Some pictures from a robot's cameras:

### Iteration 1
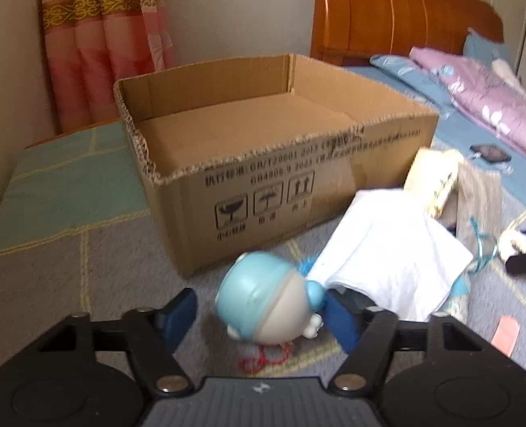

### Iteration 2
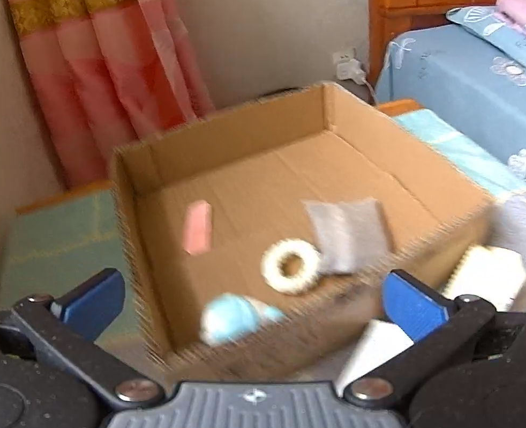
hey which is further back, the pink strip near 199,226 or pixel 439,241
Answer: the pink strip near 199,226
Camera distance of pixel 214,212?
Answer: approximately 38.0 cm
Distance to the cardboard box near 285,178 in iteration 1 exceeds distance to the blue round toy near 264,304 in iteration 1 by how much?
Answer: approximately 4.2 cm
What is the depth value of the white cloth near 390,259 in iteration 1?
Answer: approximately 15.0 cm
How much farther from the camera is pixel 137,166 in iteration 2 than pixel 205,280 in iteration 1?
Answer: 20.3 cm
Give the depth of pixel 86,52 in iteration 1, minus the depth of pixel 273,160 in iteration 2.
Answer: 8.2 cm
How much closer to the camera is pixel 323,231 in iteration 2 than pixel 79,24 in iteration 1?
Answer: 15.6 cm
